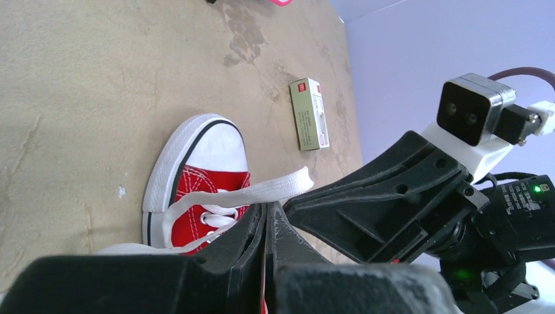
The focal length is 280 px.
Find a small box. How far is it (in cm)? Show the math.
Position in the image: (305, 88)
Endpoints: (303, 78), (315, 149)
Size in the image = √((315 - 303)² + (149 - 78)²) = 72 px
Real size ≈ 11.1 cm
Distance = focal length · real size / size in the image = 280 · 11.1 / 72 = 43.2 cm
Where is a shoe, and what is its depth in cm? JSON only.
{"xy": [209, 173], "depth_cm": 21.3}
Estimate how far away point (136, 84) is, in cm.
21.4
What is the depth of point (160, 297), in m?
0.030
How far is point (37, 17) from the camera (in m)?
0.165
